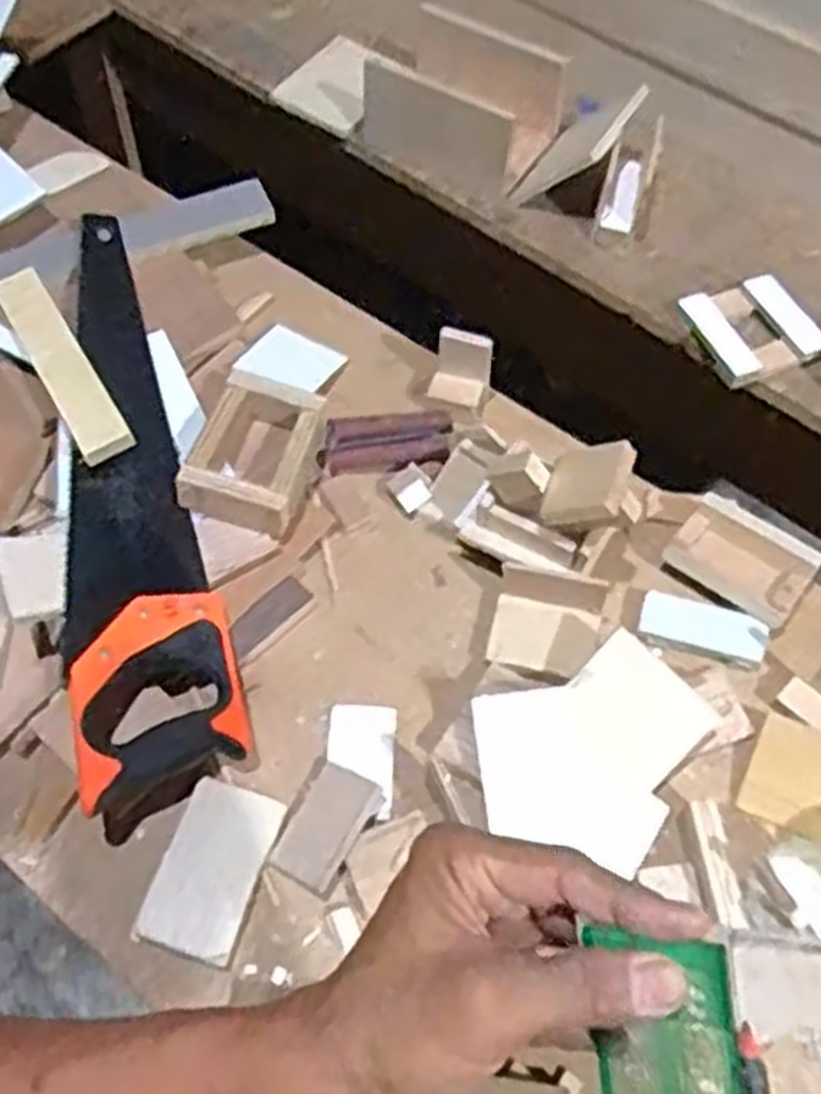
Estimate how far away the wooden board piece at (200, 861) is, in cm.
67.5
